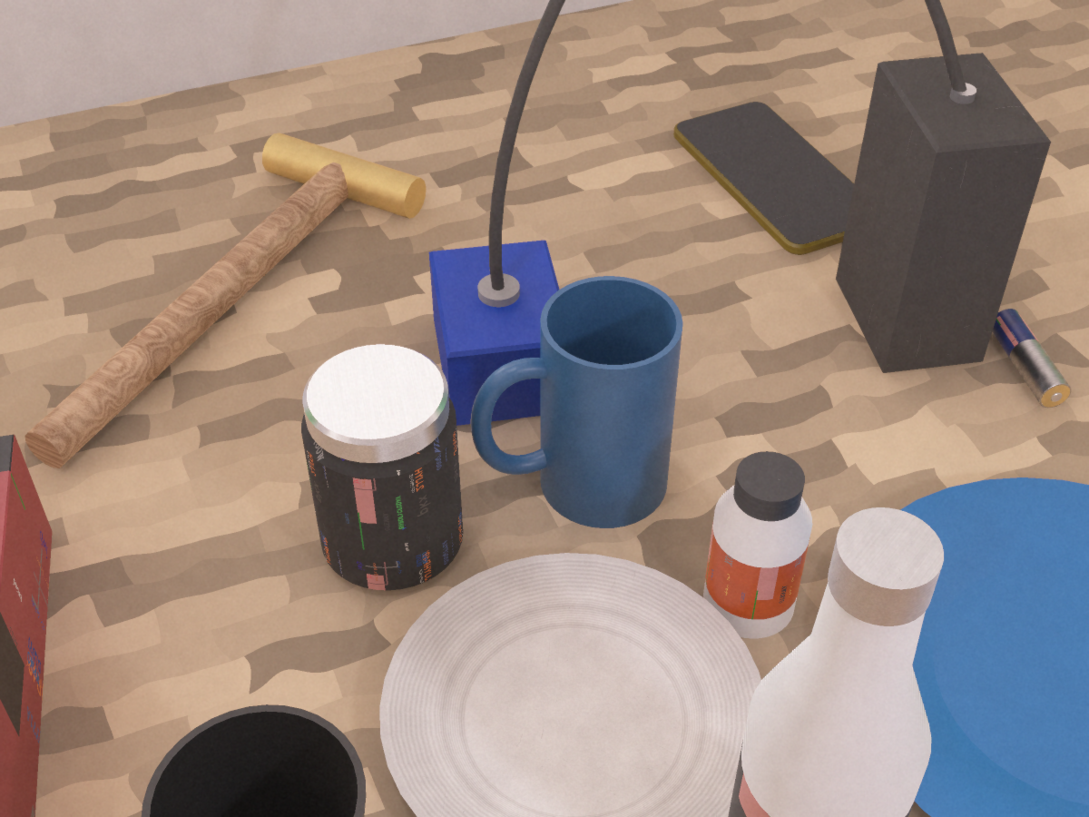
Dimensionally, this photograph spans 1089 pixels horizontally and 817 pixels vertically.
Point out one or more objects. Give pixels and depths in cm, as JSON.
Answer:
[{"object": "battery", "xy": [1030, 359], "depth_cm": 76.0}, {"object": "bottle", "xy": [848, 685], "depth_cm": 40.9}]

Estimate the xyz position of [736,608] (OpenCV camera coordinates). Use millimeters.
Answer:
(89, 93, 632)

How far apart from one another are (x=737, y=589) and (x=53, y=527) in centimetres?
34.6

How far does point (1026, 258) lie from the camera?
0.851 m

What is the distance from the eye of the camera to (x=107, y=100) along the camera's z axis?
970 mm

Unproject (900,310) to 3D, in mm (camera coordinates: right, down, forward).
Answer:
(194, -54, 740)

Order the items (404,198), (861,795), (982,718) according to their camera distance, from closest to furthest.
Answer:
(861,795) → (982,718) → (404,198)

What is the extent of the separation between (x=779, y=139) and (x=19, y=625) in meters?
0.584

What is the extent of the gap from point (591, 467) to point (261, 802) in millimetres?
222

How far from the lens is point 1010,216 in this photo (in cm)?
70.6

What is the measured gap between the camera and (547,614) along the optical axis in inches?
25.40

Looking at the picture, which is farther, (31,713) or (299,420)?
(299,420)

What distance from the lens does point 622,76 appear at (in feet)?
3.289

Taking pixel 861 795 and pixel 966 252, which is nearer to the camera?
pixel 861 795

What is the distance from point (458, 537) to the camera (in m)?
0.669

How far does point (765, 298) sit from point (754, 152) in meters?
0.143

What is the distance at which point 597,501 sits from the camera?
2.227 feet

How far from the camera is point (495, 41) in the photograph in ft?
3.407
